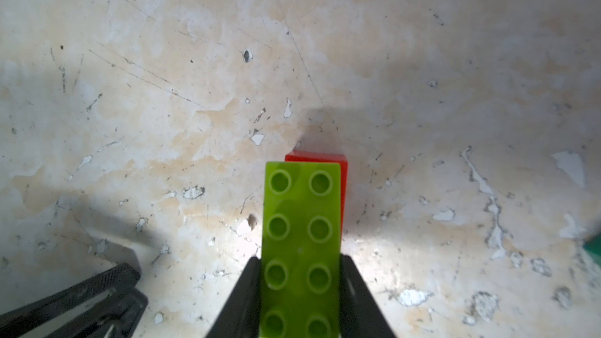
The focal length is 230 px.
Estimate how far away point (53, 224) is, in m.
0.161
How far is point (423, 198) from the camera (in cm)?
12.4
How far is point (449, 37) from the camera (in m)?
0.119
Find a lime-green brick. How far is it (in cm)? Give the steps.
Pixel: (302, 187)
Edge pixels: (262, 253), (339, 254)
Span in the image = √((339 − 262)² + (254 − 253)²) = 77 px
True span ≈ 2.8 cm
Distance from the camera = focal length × true span / span in the image = 230 × 2.8 / 77 = 8.4 cm
